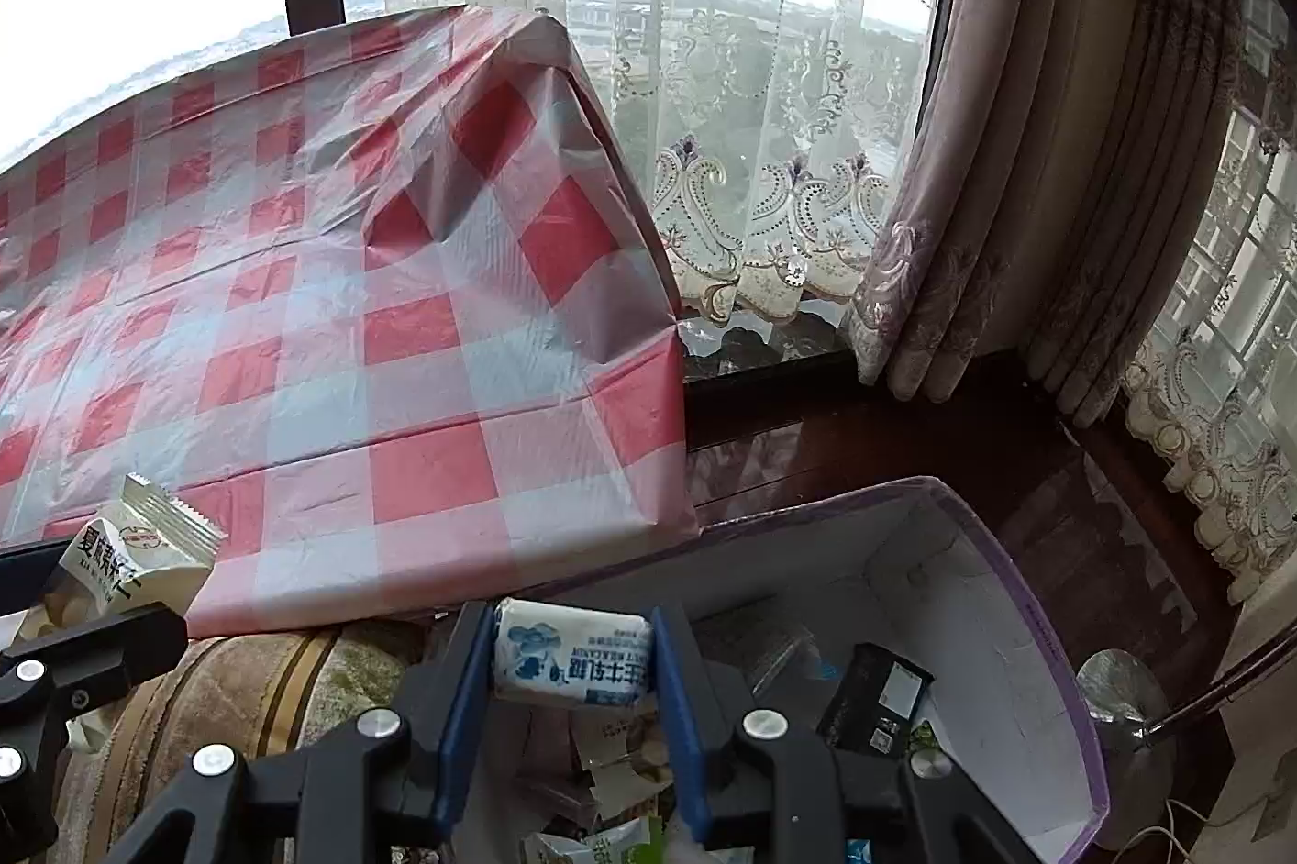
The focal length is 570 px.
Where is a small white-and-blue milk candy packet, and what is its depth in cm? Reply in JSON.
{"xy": [570, 664], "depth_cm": 11.4}
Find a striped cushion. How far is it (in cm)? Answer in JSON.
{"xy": [272, 691], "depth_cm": 17.0}
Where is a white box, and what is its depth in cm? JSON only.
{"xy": [998, 636], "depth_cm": 25.8}
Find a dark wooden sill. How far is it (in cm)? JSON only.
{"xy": [796, 415], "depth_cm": 116.0}
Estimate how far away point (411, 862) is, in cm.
16.3
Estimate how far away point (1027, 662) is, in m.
0.235
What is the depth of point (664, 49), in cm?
63.9
